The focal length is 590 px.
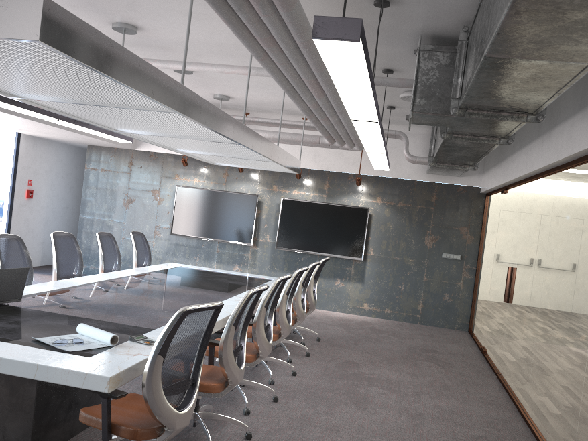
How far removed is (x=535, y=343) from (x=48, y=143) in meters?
9.89

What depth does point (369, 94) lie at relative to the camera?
11.6 ft

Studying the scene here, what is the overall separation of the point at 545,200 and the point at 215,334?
162 inches

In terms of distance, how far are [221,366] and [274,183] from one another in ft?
23.5

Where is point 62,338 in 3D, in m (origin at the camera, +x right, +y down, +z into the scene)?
(-1.45, 0.74, 3.71)

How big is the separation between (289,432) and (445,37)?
11.5 ft

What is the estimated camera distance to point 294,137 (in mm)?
9161

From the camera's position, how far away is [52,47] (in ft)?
8.60

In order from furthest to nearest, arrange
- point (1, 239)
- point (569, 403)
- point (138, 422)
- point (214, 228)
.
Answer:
point (214, 228), point (1, 239), point (569, 403), point (138, 422)

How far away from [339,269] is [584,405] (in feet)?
22.3

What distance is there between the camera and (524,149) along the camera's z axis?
6851 millimetres

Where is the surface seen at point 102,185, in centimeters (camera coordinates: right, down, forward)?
(-374, -69, 1165)

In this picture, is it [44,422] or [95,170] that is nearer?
[44,422]

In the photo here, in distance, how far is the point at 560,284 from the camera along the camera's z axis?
16.8 feet

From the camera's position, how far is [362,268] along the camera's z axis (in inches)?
423

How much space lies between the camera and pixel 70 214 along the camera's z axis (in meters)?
13.0

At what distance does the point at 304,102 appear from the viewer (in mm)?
6104

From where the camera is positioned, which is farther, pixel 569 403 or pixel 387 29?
pixel 387 29

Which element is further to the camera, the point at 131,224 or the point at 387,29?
the point at 131,224

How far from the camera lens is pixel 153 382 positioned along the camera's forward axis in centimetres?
309

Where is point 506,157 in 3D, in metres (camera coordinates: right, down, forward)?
(2.88, -0.85, 8.06)

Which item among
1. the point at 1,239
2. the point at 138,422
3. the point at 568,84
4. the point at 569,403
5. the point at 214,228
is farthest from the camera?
the point at 214,228

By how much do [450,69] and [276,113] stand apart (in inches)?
213
